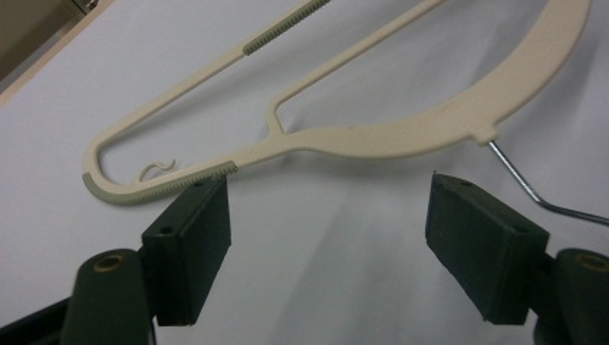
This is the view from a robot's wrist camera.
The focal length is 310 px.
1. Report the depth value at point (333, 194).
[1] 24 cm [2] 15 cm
[2] 15 cm
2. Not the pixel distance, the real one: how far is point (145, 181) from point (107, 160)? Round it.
5 cm
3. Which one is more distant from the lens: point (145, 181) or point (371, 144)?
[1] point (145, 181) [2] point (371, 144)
[1] point (145, 181)
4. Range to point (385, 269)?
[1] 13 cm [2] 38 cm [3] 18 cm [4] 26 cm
[1] 13 cm
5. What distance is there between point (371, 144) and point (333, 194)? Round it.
3 cm
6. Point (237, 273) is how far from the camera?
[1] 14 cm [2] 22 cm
[1] 14 cm
